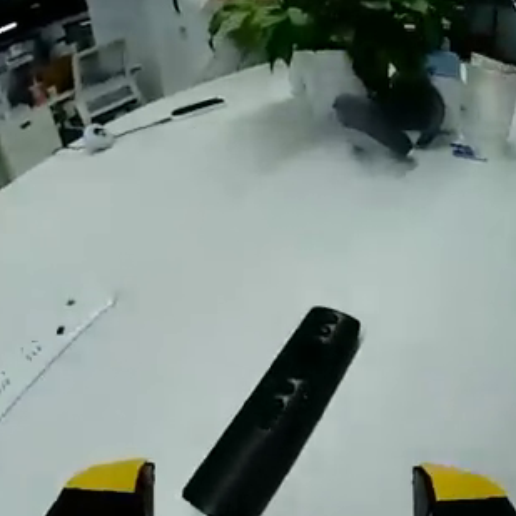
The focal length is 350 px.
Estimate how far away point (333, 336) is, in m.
0.222
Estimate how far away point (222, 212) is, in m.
0.359
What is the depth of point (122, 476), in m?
0.086
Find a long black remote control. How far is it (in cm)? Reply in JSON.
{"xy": [231, 486], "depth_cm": 16.1}
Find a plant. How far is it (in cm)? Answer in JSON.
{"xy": [383, 9], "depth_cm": 33.5}
